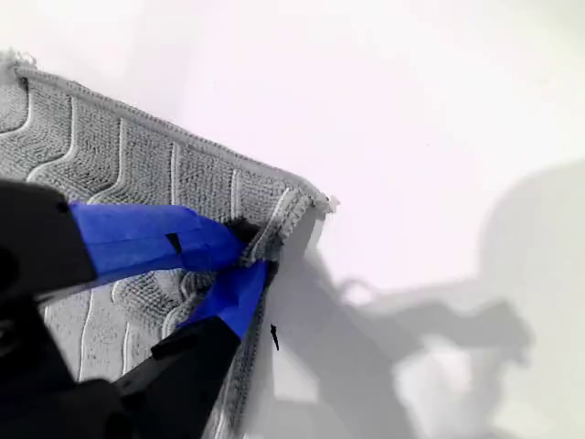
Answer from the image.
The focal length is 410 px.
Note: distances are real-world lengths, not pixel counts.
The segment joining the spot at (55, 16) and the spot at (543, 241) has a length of 18.8 cm.
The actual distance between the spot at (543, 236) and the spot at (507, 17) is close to 5.4 cm.
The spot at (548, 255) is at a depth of 10.5 cm.
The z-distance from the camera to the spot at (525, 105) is 10.2 cm.
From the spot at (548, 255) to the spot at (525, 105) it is 3.8 cm.
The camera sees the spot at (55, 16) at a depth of 16.2 cm.
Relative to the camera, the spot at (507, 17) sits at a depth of 10.0 cm.
